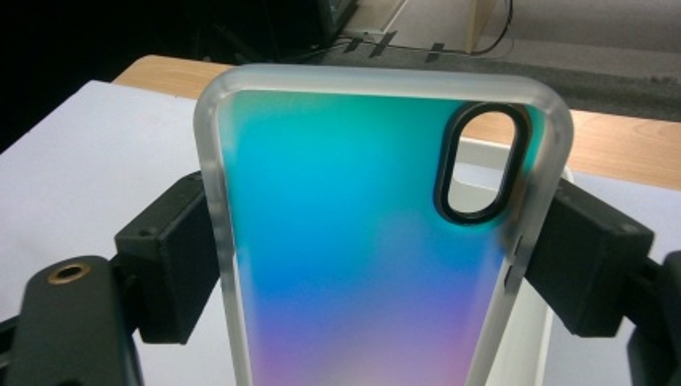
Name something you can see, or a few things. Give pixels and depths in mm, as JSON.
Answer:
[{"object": "phone case", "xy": [378, 234], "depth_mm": 86}]

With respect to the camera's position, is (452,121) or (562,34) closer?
(452,121)

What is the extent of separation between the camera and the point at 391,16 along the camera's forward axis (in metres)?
1.763

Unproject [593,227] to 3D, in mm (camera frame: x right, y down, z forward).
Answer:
(52, 7, 72)

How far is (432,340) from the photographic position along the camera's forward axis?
10.0 centimetres

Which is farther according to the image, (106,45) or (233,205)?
(106,45)

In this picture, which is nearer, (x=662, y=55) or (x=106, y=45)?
(x=106, y=45)

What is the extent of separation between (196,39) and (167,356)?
1485mm

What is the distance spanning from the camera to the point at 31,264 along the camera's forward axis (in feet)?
1.193

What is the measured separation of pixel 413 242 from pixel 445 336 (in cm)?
3.3

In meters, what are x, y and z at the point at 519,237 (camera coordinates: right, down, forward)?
(0.043, 0.011, 0.084)

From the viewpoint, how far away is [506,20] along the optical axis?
164.6cm

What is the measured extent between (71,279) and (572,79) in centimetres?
168.1

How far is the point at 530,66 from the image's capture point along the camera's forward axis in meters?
1.445

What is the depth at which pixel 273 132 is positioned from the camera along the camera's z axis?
76 mm

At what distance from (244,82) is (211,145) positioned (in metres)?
0.016

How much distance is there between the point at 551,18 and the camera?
5.311 feet

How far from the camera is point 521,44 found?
1547 millimetres
